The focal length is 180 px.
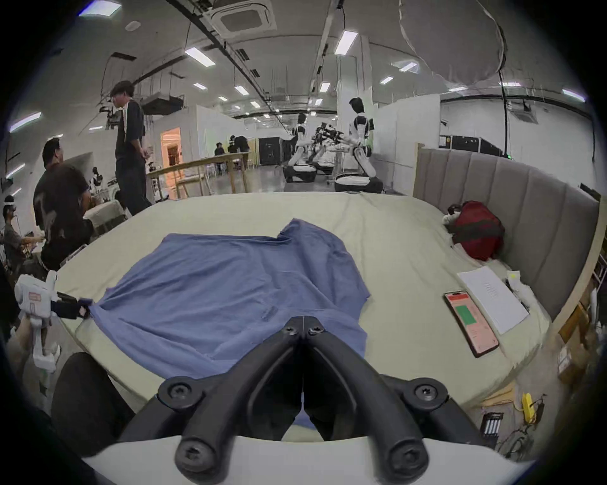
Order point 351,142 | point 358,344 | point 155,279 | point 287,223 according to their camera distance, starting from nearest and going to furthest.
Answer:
point 358,344
point 155,279
point 287,223
point 351,142

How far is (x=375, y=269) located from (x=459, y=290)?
225 millimetres

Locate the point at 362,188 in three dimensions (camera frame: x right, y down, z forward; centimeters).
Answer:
(81.0, -74.8, 233.2)

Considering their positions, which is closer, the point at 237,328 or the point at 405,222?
the point at 237,328

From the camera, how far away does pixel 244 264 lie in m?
0.42

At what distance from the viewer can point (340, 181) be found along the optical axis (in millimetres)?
2437

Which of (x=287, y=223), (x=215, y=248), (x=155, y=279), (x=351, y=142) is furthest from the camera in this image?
(x=351, y=142)

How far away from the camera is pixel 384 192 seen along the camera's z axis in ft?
9.79

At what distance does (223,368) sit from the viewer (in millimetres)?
200

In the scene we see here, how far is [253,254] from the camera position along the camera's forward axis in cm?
45.5

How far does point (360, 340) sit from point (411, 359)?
0.09 m

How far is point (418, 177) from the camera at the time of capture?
95.9cm

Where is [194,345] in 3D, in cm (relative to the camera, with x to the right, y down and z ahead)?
(-17.7, 16.7, 22.5)

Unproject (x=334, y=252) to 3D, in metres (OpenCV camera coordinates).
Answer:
(0.078, 0.025, 0.446)

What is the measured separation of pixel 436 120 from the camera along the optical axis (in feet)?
5.37

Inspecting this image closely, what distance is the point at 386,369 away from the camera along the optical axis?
0.665ft

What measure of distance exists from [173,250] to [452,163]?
3.976ft

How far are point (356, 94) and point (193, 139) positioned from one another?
19.801ft

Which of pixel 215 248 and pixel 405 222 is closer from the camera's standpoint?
pixel 215 248

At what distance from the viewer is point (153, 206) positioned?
43.26 inches

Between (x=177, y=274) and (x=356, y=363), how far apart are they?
453 millimetres

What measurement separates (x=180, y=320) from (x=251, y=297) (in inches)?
5.79
